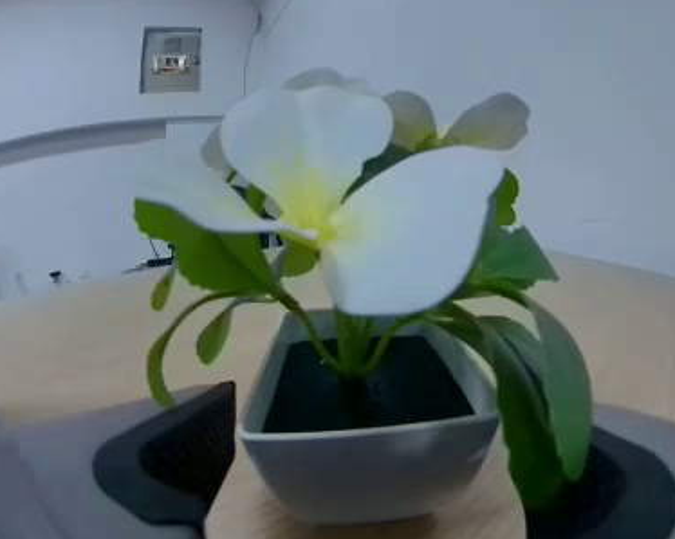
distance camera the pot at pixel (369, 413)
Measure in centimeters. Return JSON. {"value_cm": 8.3}
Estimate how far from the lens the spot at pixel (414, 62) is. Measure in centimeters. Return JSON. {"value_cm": 64.9}
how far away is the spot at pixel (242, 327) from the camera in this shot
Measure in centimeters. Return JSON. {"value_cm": 24.2}
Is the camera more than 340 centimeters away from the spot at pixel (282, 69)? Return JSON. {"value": false}
